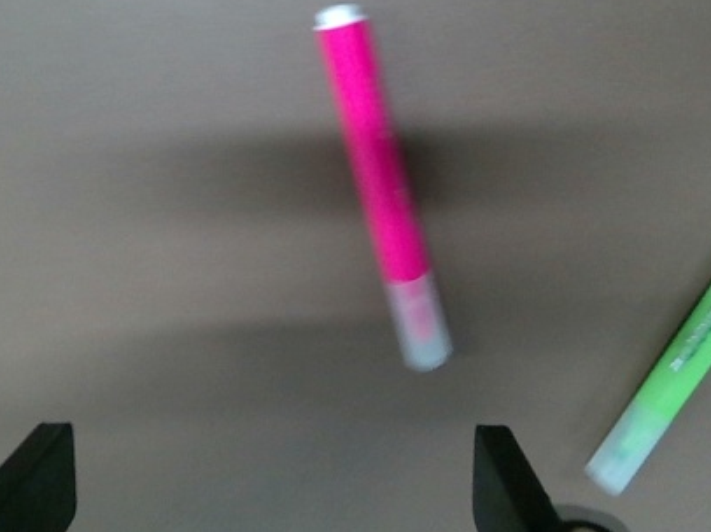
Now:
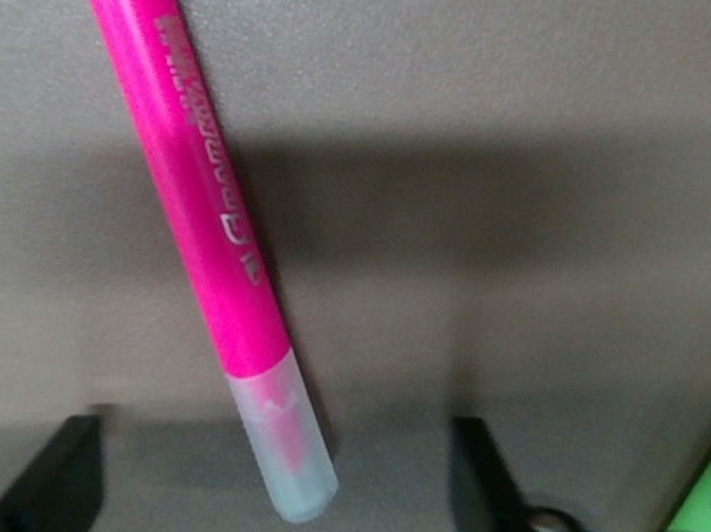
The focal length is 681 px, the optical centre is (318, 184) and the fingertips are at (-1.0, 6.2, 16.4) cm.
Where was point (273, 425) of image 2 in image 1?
[413, 313]
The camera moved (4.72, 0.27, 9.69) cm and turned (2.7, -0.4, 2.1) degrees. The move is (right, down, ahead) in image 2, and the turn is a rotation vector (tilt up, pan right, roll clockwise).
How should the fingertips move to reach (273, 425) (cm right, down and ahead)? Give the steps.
Match in image 1: (413, 313)
Lens distortion: small
With the camera's turn undone = (413, 313) rotated by (-2.7, 0.4, -2.1) degrees = (424, 343)
Parallax in x = 424 - 273 = 151 px
Pixels from centre = 424 - 318 = 106 px
Depth = (focal length · move right - pixels from centre · move ahead) / parallax = (681 · 4.72 - 106 · 9.69) / 151 = (3214.32 - 1027.14) / 151 = 2187.18 / 151 = 14.5 cm
Right of the camera = (x - centre x) · depth / focal length = (273 - 318) · 14.5 / 681 = -1.0 cm
Down from the camera = (y - centre y) · depth / focal length = (425 - 184) · 14.5 / 681 = 5.1 cm
Offset = (right, down, depth) - fingertips = (-1.0, 5.1, 14.5) - (-1.0, 6.2, 16.4) = (0.0, -1.1, -1.9) cm
Would closing now pinch that exact spot? maybe
